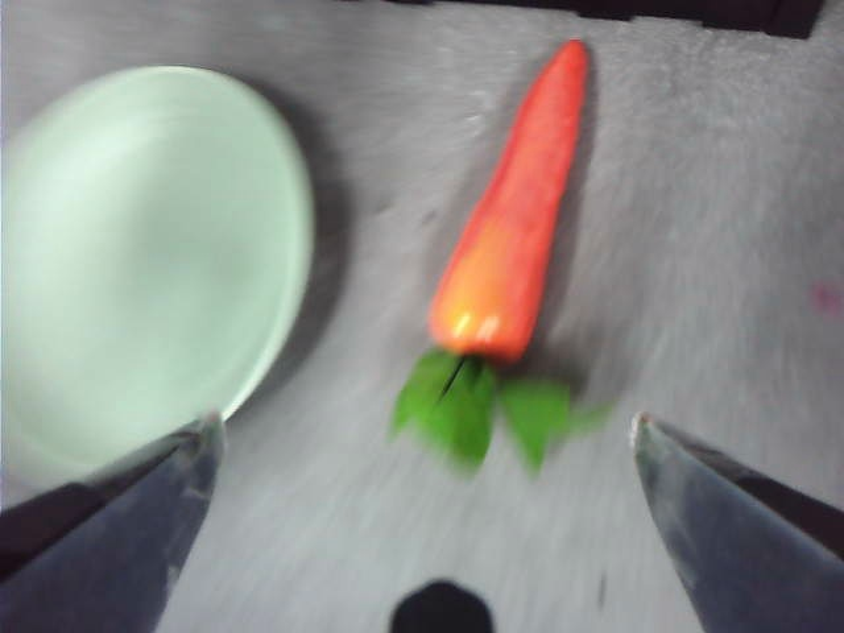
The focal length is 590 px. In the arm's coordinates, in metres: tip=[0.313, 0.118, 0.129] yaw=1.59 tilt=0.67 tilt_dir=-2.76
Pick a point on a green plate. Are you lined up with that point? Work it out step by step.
Green plate: at (160, 211)
Going straight down, the gripper lands at: (505, 446)
Error right in the picture ≈ -0.177 m
Error up in the picture ≈ 0.117 m
Picture right, in the arm's axes = (cos(yaw), sin(yaw)) = (cos(1.59), sin(1.59)) = (-0.019, 1.000)
Picture up, in the arm's axes = (-sin(yaw), cos(yaw)) = (-1.000, -0.019)
Move = error right * picture right + error up * picture up = -0.177 * (-0.019, 1.000) + 0.117 * (-1.000, -0.019) = (-0.114, -0.179) m
Goal = tip + move = (0.313, 0.118) + (-0.114, -0.179) = (0.199, -0.061) m
Length of the move = sqrt((-0.114)^2 + (-0.179)^2) = 0.212 m
Lined up (within 0.02 m)? 0.212 >= 0.02, so no
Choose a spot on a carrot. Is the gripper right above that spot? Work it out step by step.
Carrot: at (488, 300)
Going straight down, the gripper lands at: (505, 446)
Error right in the picture ≈ 0.000 m
Error up in the picture ≈ 0.052 m
Picture right, in the arm's axes = (cos(yaw), sin(yaw)) = (cos(1.59), sin(1.59)) = (-0.019, 1.000)
Picture up, in the arm's axes = (-sin(yaw), cos(yaw)) = (-1.000, -0.019)
Move = error right * picture right + error up * picture up = 0.000 * (-0.019, 1.000) + 0.052 * (-1.000, -0.019) = (-0.052, -0.001) m
Goal = tip + move = (0.313, 0.118) + (-0.052, -0.001) = (0.261, 0.117) m
Length of the move = sqrt((-0.052)^2 + (-0.001)^2) = 0.052 m
Lined up (within 0.02 m)? 0.052 >= 0.02, so no
